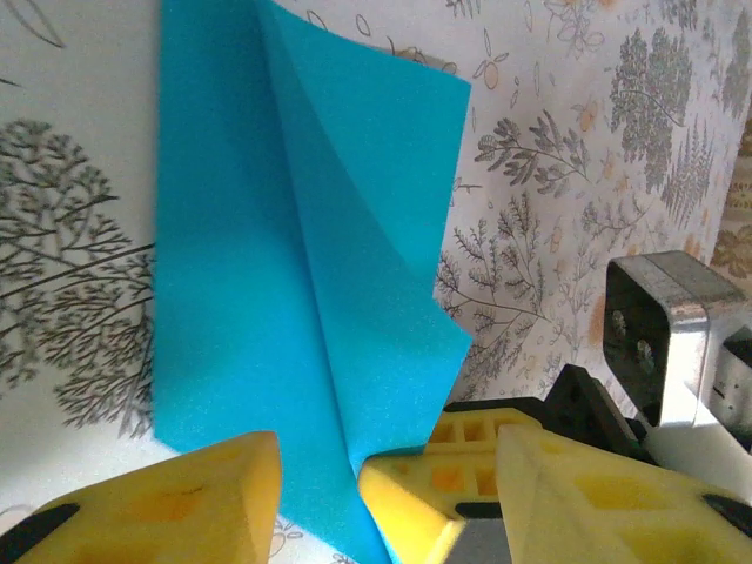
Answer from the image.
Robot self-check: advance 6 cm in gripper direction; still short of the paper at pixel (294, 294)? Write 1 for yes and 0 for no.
0
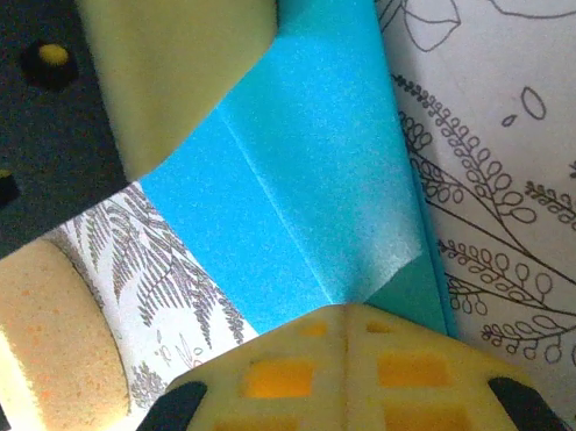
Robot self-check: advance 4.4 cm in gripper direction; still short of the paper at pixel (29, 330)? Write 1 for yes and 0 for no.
1
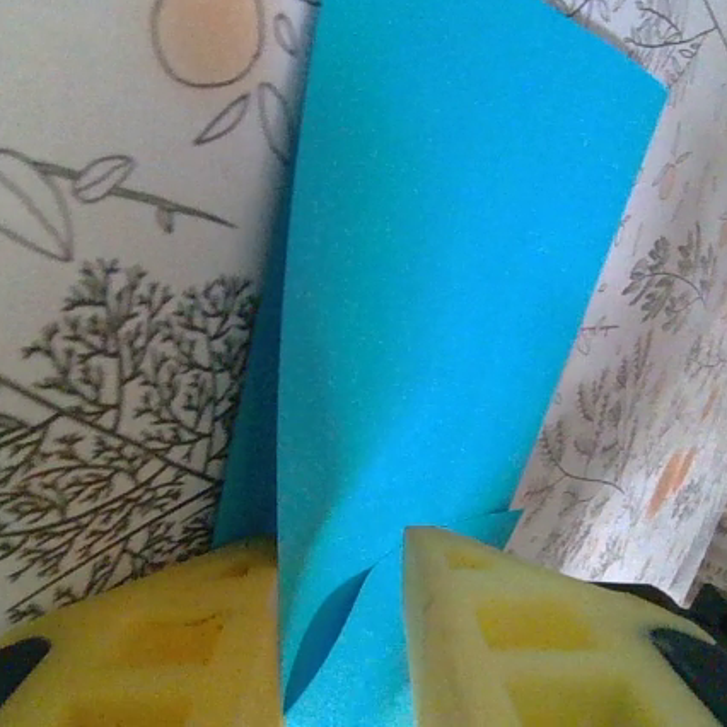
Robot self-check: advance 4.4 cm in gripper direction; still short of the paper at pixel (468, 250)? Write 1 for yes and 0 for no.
0
